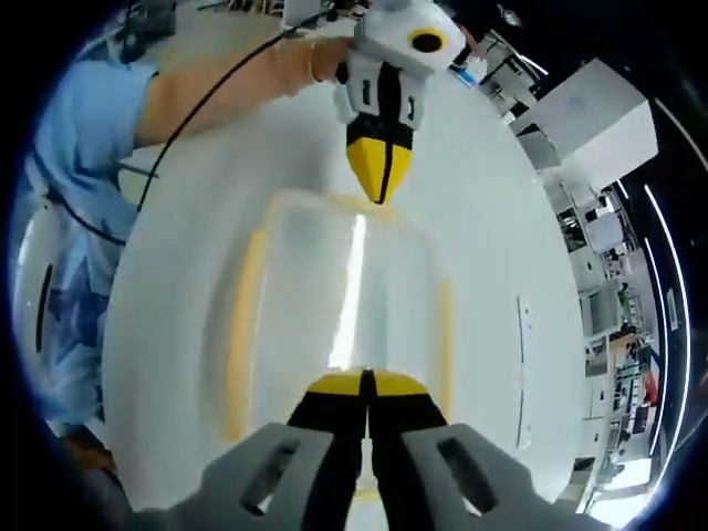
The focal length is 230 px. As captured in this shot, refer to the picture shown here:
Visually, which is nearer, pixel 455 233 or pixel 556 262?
pixel 455 233

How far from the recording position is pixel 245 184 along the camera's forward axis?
0.693 feet

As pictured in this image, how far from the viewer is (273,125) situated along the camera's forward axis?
0.254 meters

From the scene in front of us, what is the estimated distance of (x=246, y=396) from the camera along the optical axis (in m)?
0.149

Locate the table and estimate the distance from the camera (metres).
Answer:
[487,221], 0.402 metres

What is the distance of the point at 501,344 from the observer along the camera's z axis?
30.9cm

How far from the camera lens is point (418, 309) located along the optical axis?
25.7 cm

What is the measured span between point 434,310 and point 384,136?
0.649 feet

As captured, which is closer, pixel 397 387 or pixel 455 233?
pixel 397 387

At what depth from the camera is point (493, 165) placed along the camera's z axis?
21.93 inches

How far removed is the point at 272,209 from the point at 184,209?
0.315 feet

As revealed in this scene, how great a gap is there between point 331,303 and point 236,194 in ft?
0.489

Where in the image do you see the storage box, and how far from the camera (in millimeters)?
[332, 321], 209 millimeters

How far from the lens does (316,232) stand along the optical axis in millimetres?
232

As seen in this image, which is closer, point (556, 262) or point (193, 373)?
point (193, 373)

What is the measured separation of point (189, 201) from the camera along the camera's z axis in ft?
0.579

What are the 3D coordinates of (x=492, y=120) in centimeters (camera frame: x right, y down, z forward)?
(64.2, -76.2, 88.1)

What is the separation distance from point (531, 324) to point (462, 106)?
81.4cm

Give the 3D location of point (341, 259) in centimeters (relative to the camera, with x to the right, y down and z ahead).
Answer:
(-2.6, -1.0, 23.5)
